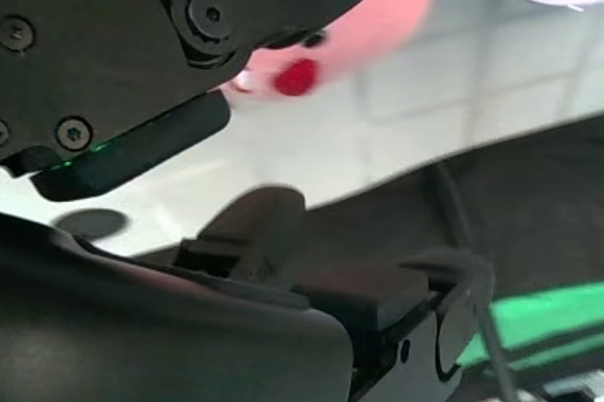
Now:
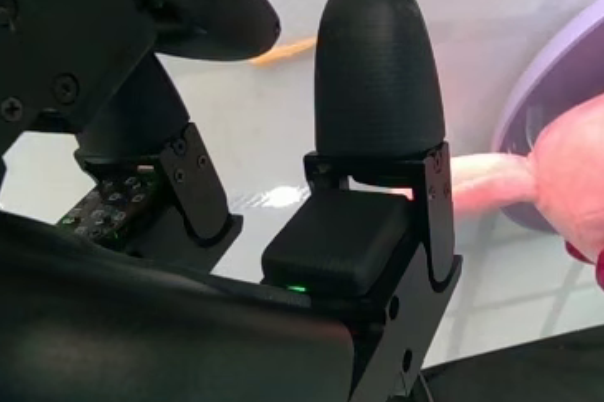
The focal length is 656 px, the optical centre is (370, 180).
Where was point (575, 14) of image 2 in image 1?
out of view
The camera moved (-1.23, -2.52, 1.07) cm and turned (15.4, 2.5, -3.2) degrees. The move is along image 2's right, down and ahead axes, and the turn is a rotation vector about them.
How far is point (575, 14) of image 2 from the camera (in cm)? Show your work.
Match in image 1: out of view, so can't triangulate
Estimated depth ≈ 30.3 cm
